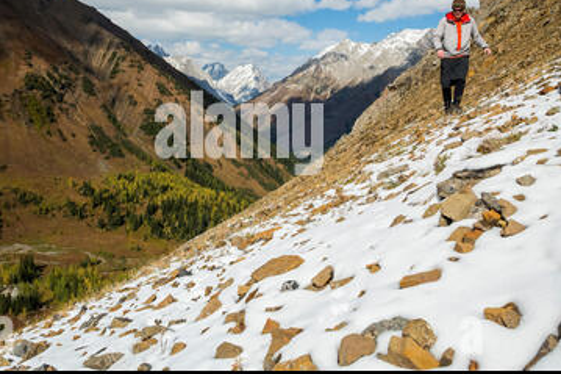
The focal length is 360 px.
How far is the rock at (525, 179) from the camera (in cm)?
622.1
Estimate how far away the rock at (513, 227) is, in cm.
528.1
